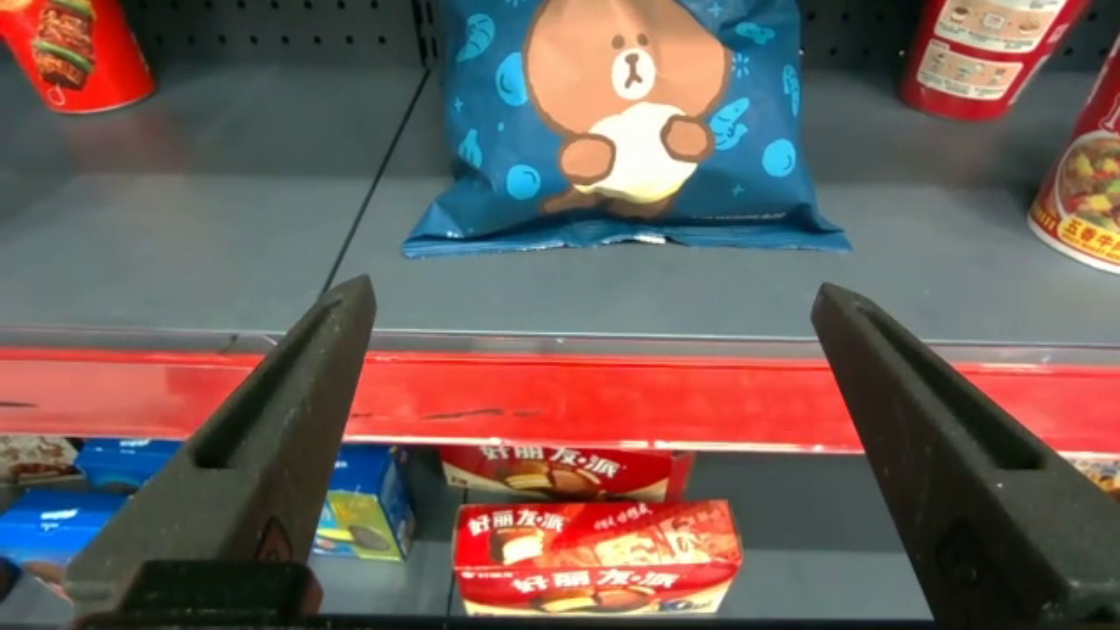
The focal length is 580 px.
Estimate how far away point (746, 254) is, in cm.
27.7
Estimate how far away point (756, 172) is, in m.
0.254
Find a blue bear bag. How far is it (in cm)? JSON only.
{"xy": [623, 98], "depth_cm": 24.3}
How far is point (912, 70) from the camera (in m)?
0.375
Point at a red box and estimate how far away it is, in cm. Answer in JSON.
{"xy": [553, 559], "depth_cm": 47.6}
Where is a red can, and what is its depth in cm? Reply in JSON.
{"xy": [986, 42], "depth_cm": 34.5}
